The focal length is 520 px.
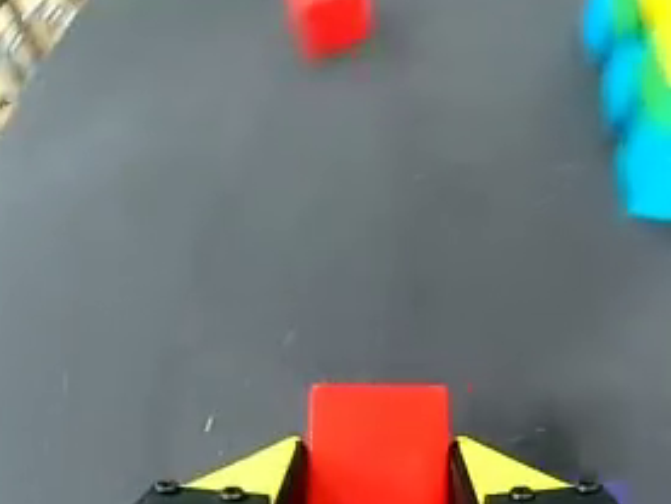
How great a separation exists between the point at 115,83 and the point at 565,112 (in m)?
0.234

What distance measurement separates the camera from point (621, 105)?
0.607 feet

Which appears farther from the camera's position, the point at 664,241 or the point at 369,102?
the point at 369,102

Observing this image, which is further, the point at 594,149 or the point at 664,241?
the point at 594,149

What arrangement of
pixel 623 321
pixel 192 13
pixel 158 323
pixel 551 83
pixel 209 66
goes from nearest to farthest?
pixel 623 321 → pixel 158 323 → pixel 551 83 → pixel 209 66 → pixel 192 13

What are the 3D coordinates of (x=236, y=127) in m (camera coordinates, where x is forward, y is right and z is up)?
(0.224, -0.046, 0.056)

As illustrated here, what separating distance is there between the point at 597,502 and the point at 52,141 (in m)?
0.286

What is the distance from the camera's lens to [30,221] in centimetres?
22.3

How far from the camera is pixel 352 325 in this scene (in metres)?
0.173

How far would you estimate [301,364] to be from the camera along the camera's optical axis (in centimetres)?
16.9

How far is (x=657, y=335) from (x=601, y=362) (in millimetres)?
24

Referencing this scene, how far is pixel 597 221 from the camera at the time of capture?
175 millimetres

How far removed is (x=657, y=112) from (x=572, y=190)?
0.047m

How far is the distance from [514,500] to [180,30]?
11.31 inches

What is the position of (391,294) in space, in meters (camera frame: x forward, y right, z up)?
(0.176, 0.019, -0.015)

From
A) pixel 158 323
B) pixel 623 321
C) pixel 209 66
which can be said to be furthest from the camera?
pixel 209 66

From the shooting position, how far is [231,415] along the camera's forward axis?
165mm

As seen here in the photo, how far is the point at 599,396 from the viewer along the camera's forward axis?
14.6cm

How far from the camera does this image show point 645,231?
6.68 inches

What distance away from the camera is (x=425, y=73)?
22.2 centimetres

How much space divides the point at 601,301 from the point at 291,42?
191mm

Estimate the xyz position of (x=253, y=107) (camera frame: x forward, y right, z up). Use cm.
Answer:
(22.9, -3.9, 6.6)

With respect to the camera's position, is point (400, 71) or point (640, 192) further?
point (400, 71)
